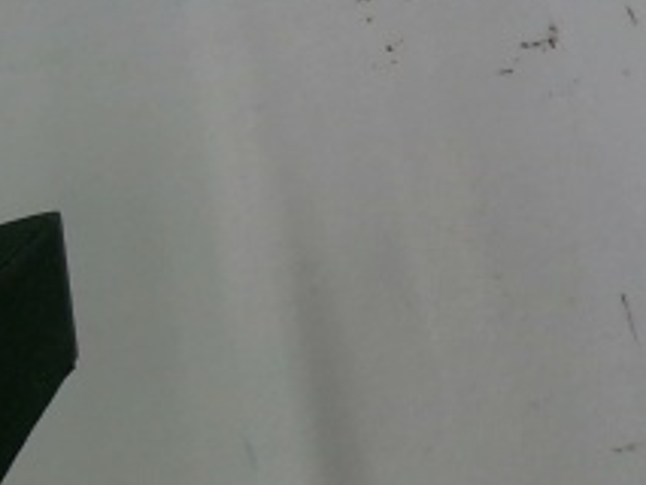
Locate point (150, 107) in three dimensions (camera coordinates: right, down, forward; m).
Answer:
(-0.060, -0.047, 0.226)

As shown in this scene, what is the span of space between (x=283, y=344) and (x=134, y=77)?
106mm

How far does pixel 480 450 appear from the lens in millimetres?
203

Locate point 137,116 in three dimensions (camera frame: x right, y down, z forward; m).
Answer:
(-0.064, -0.044, 0.225)

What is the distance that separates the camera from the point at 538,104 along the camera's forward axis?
225 millimetres

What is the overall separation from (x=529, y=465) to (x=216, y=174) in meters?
0.134

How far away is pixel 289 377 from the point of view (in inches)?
8.18

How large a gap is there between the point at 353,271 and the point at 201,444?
7.0cm

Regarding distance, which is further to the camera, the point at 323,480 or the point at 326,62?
the point at 326,62

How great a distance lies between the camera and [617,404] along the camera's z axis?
0.205 m

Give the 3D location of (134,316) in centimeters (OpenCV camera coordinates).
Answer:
(-6.0, 2.3, 21.2)

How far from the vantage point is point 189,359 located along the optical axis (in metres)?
0.209

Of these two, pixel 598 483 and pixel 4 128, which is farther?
pixel 4 128

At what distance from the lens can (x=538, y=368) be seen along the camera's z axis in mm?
207

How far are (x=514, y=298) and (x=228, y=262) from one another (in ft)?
0.302

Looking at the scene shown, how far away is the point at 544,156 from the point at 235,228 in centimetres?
10.6

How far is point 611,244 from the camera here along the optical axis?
21.5 centimetres

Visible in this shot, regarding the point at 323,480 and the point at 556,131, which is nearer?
the point at 323,480

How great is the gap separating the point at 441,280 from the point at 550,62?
87 millimetres

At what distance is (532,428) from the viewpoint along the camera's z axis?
20.4 cm

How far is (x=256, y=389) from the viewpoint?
20.7 centimetres
